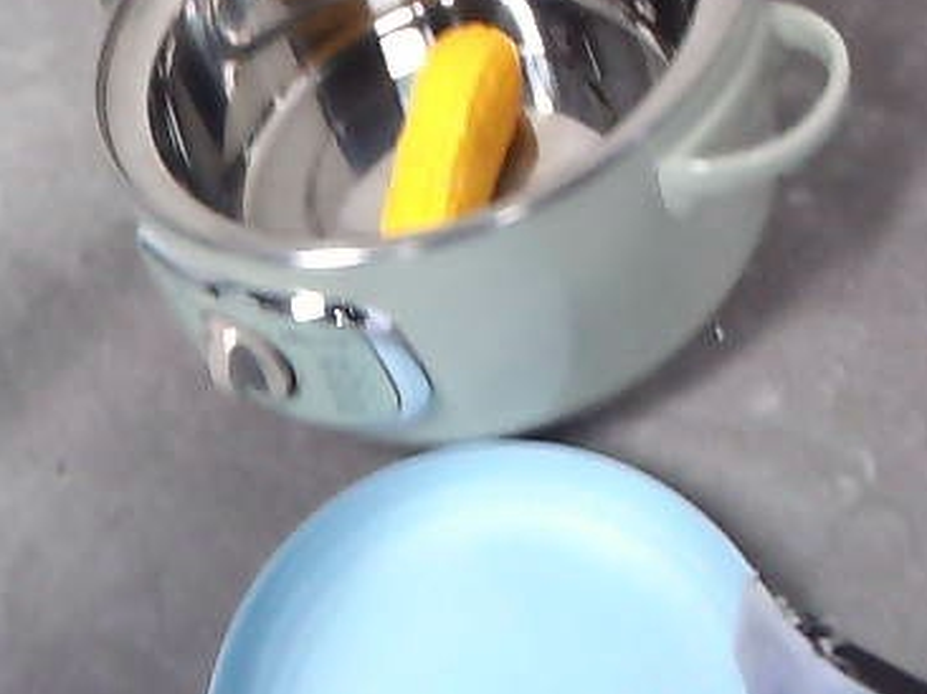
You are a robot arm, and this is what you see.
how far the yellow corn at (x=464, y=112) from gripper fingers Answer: Looks like 32.2 cm.
